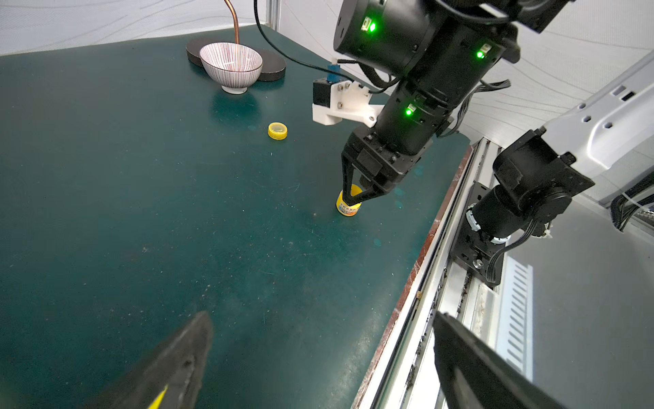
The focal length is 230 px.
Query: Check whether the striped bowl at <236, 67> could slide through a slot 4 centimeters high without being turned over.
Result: no
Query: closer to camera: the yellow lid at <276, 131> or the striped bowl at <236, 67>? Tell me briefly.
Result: Looks like the yellow lid.
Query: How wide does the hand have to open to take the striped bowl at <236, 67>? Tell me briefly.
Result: I'd estimate 12 centimeters.
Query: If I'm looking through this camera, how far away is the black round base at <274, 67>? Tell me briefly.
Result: 52 centimeters from the camera.
